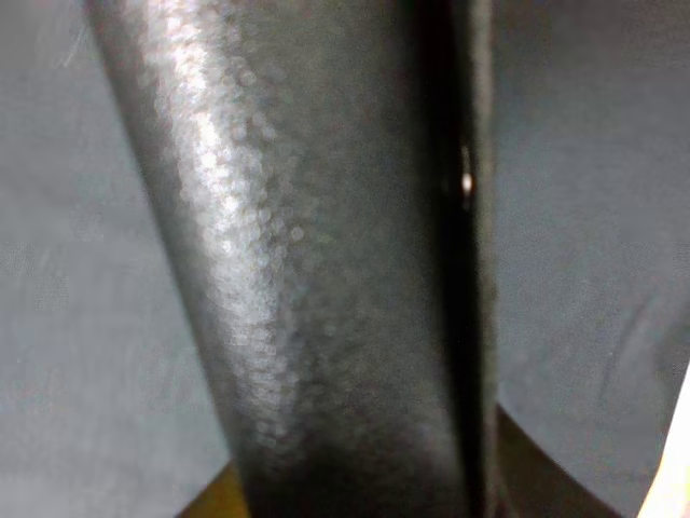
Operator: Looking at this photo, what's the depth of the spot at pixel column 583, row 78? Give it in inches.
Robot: 10.4 inches
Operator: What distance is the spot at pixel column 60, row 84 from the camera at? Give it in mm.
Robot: 247 millimetres
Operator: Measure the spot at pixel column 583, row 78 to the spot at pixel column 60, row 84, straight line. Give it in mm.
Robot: 202 millimetres
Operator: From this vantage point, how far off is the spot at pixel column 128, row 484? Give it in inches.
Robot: 11.7 inches
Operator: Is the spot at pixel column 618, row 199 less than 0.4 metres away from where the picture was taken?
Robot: yes
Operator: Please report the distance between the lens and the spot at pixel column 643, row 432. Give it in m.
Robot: 0.312 metres
